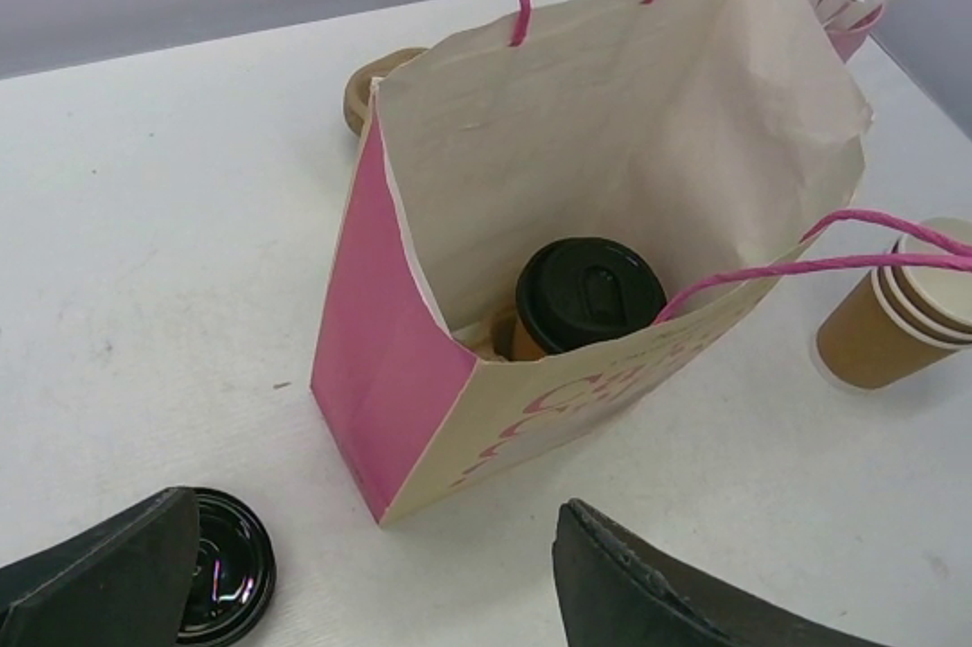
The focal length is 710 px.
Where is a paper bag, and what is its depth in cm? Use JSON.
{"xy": [618, 150], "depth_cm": 38.7}
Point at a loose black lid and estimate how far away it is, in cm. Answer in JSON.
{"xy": [216, 568], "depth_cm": 40.3}
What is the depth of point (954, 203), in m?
0.631
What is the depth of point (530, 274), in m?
0.415
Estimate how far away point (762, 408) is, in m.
0.523
